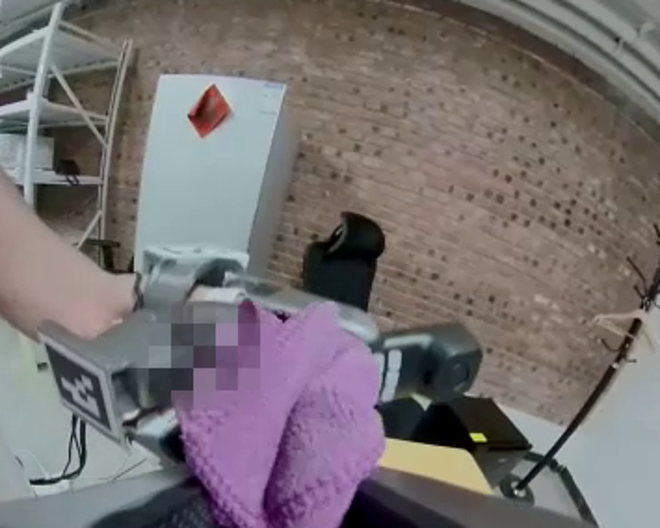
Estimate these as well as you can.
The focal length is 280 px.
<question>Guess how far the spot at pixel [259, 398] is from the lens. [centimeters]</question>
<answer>Roughly 7.3 cm.</answer>
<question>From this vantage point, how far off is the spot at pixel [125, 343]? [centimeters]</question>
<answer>It's roughly 10.5 cm from the lens.</answer>
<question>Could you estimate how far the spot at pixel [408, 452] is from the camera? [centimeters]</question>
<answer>51.6 cm from the camera.</answer>
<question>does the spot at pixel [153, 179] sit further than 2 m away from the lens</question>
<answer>no</answer>
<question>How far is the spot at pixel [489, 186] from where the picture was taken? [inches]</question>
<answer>57.1 in.</answer>
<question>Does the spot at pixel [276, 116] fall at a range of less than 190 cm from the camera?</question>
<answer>yes</answer>
